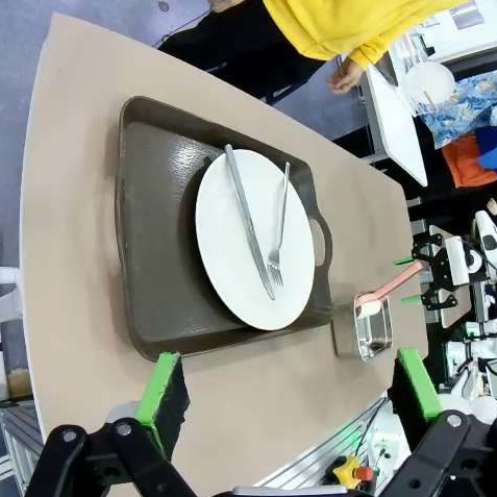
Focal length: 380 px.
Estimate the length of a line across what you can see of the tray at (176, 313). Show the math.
Real size ≈ 28.1 cm
Edge pixels: (209, 121), (238, 344)
Size in the image = √((238 − 209)² + (344 − 121)²) = 225 px
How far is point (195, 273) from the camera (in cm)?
44.1
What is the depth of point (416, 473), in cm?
8.8
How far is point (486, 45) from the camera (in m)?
3.489
